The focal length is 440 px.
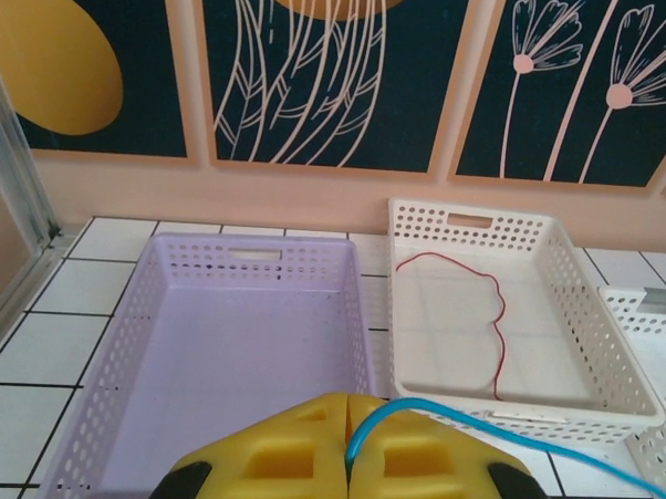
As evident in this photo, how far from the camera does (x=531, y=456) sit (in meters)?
0.438

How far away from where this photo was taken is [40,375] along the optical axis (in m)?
0.468

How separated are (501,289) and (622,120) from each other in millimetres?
289

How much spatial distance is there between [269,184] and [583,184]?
1.582ft

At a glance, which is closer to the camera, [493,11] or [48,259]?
[493,11]

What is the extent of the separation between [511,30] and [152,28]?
1.414ft

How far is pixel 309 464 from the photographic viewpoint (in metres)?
0.071

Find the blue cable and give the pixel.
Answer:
[429,407]

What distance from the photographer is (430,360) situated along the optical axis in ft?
1.710

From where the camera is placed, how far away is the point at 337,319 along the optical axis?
558 mm

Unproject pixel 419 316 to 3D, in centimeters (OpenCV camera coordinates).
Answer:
(11.5, 8.9, 57.4)

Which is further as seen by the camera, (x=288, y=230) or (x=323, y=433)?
(x=288, y=230)

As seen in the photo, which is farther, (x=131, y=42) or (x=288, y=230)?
(x=288, y=230)

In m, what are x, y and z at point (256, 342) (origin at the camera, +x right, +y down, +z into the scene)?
(-0.092, 0.111, 0.521)

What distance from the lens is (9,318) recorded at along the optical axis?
0.531 m

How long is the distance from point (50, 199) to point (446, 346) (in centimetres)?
61.7

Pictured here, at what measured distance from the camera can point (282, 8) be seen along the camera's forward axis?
510 millimetres

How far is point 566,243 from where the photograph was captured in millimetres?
596
